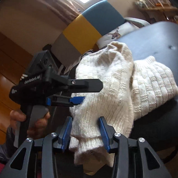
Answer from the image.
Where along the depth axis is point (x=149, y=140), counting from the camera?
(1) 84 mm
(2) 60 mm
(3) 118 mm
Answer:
(3) 118 mm
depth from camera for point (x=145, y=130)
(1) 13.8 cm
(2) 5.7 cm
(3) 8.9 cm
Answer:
(1) 13.8 cm
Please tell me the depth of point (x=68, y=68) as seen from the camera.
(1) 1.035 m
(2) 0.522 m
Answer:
(1) 1.035 m
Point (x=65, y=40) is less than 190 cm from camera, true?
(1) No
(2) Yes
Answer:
(2) Yes
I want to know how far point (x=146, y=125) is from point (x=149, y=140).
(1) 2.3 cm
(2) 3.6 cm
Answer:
(2) 3.6 cm
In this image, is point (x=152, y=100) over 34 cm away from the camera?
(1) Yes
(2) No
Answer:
(2) No
